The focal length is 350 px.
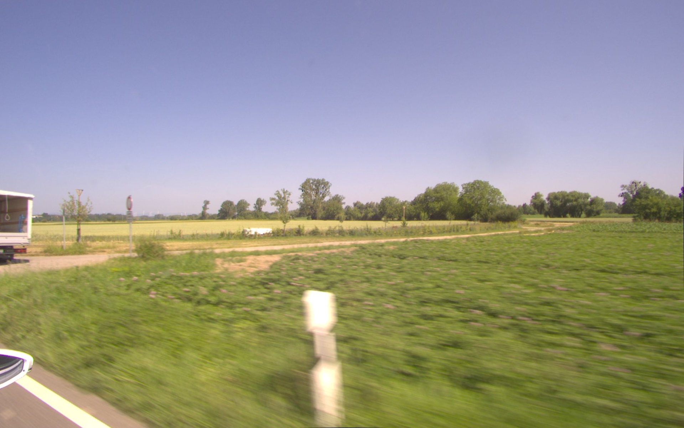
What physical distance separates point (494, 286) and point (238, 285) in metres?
5.56

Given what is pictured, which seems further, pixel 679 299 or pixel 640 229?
pixel 640 229

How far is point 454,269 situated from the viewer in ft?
35.5

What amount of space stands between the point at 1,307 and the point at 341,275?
290 inches

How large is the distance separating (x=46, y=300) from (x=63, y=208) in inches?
1038

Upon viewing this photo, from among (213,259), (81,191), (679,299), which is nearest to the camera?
(679,299)

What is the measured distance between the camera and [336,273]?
984 centimetres

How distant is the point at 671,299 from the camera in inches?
287

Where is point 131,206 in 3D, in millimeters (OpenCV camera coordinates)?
(-8902, -578, 14769)

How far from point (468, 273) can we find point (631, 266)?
24.4 ft

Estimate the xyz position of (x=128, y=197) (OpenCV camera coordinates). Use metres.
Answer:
(-8.99, -0.95, 14.71)

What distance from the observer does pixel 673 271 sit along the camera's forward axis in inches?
451

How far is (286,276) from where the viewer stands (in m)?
8.89

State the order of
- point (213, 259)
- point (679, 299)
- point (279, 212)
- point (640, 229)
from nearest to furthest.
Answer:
point (679, 299) < point (213, 259) < point (279, 212) < point (640, 229)

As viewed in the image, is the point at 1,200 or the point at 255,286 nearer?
the point at 255,286

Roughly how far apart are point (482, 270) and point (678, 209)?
76630 mm

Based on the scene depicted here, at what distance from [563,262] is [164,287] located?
1452cm

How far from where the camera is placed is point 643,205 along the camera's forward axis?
66331 millimetres

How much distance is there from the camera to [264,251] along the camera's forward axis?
807 inches

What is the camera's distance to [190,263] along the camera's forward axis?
13.2m

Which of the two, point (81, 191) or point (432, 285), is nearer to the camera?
point (432, 285)

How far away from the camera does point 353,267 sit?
10389 mm

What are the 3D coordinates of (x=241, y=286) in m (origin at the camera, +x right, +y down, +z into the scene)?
(-2.23, 1.41, 7.73)
